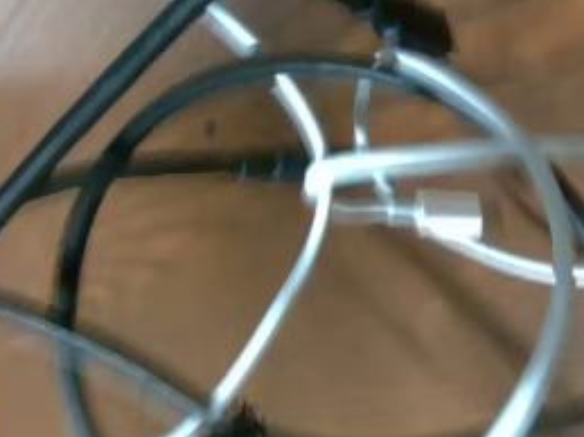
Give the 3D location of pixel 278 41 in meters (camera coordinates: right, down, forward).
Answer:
(-0.004, -0.065, 0.275)

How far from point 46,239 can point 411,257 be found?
0.402 m

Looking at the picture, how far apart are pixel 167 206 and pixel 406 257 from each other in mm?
180

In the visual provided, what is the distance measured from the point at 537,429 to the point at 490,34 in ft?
0.365

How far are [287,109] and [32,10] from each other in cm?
29.5

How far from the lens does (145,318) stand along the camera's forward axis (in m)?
0.437

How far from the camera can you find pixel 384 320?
0.825 feet

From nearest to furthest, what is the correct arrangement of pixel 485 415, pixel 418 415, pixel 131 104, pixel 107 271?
pixel 485 415 < pixel 418 415 < pixel 131 104 < pixel 107 271

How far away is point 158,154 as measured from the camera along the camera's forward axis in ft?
1.250

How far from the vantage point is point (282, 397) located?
1.056 ft

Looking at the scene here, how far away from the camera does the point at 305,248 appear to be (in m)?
0.279

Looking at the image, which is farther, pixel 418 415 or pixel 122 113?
pixel 122 113

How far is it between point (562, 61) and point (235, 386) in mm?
232

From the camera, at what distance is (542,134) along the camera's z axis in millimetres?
180

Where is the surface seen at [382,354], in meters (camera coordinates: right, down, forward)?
(0.032, 0.048, 0.256)

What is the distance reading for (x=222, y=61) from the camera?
312mm

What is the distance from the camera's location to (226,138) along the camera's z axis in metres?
0.321

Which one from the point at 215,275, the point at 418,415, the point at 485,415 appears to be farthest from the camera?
the point at 215,275

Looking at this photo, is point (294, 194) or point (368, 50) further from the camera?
point (294, 194)

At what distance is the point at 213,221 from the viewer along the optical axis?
345 mm

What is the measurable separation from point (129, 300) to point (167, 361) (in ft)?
0.164

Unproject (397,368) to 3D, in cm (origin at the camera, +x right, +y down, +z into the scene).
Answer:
(3.7, 5.1, 25.0)

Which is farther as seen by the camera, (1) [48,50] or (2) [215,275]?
(1) [48,50]
